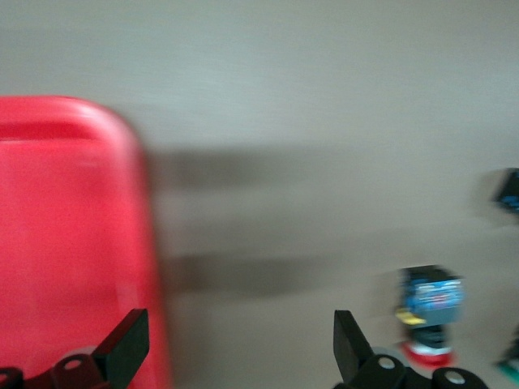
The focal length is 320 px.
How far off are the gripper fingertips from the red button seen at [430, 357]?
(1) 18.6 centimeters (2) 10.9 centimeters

1

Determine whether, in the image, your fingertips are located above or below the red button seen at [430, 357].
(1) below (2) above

2

